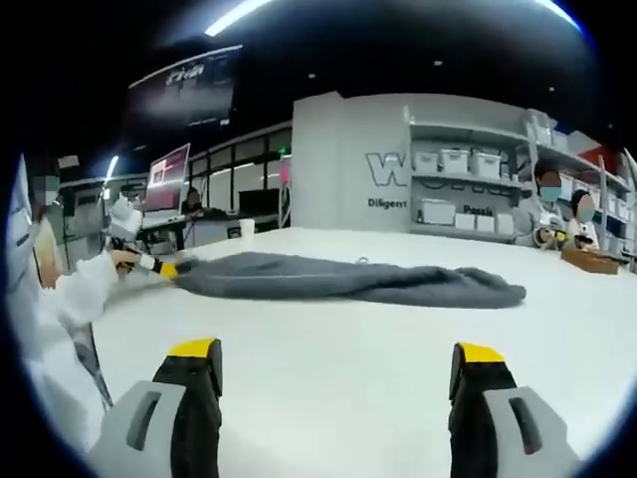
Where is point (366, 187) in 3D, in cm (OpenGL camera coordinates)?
(51.4, 80.8, -274.4)

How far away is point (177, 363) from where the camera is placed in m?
0.07

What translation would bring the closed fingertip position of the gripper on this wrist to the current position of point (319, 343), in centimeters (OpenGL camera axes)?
(-2.1, -5.5, -9.9)

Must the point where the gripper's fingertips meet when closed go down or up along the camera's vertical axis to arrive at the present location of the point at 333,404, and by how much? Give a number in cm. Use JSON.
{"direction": "down", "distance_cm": 7.5}

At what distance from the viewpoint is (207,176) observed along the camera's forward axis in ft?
14.43

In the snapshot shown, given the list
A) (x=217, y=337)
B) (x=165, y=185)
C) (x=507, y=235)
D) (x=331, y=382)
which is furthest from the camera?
(x=507, y=235)

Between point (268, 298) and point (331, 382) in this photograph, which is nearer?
point (331, 382)

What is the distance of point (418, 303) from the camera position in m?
0.31

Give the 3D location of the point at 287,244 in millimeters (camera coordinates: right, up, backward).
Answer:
(-159, 12, -802)

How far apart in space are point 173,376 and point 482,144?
3.14 m

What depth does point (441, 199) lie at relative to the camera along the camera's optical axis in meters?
2.38

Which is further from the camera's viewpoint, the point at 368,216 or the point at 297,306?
the point at 368,216

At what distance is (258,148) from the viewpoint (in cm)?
374.8

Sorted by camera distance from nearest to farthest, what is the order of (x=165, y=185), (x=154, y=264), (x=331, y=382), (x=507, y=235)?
(x=331, y=382)
(x=154, y=264)
(x=165, y=185)
(x=507, y=235)

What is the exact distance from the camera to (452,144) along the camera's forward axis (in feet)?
7.02

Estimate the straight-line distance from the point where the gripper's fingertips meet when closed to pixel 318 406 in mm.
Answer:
78

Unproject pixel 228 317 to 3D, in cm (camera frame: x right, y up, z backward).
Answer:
(-14.5, -10.1, -27.0)

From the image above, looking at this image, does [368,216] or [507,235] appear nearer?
[507,235]

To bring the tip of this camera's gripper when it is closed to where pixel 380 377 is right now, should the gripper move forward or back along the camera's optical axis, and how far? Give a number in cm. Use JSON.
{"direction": "forward", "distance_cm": 4.1}

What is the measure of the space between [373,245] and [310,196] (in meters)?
2.29

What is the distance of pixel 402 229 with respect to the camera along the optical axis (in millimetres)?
2658

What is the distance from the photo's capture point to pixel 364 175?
271.9 cm

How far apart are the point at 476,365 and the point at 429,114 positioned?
3.11m

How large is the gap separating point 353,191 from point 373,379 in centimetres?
281.2

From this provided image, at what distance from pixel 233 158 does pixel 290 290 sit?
4.68m

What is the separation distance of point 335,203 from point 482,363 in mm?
2837

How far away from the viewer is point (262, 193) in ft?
11.81
